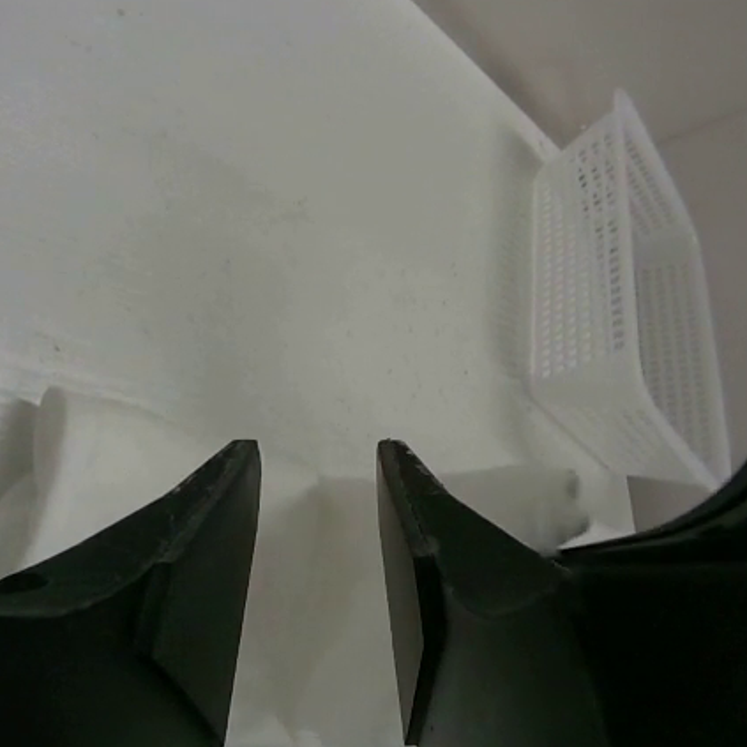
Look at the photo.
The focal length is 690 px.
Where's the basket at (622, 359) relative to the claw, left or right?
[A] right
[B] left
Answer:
A
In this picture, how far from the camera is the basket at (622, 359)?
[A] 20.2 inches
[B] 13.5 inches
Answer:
A
